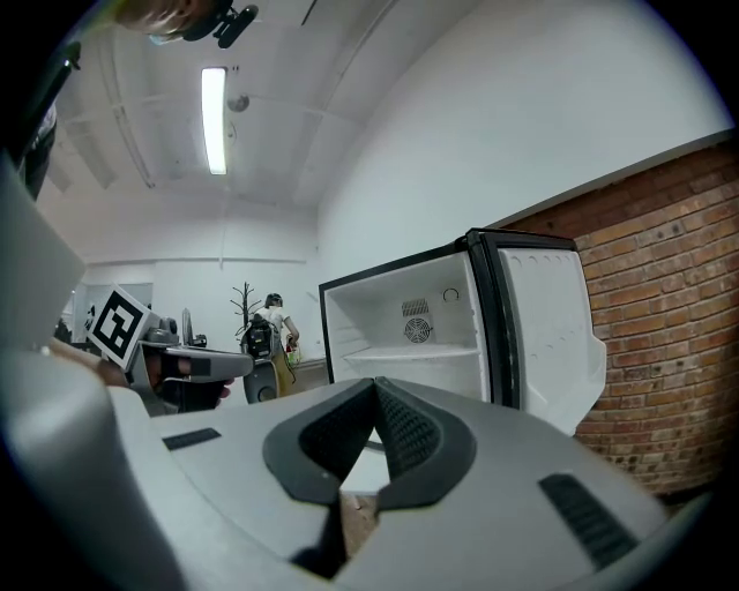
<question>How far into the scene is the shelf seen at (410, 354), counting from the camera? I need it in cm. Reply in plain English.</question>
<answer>Relative to the camera, the shelf seen at (410, 354) sits at a depth of 39.8 cm.</answer>
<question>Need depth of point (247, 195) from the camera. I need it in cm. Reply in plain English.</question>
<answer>Along the camera's viewing axis, point (247, 195) is 216.7 cm out.</answer>
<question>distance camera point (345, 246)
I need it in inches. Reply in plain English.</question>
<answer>From the lens, point (345, 246) is about 70.3 in away.</answer>
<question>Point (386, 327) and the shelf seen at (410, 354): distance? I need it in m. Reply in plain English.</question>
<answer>As the crow flies, point (386, 327) to the shelf seen at (410, 354) is 0.211 m.</answer>
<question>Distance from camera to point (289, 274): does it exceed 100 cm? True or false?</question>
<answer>True.</answer>
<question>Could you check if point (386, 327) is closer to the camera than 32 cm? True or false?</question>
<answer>False.</answer>
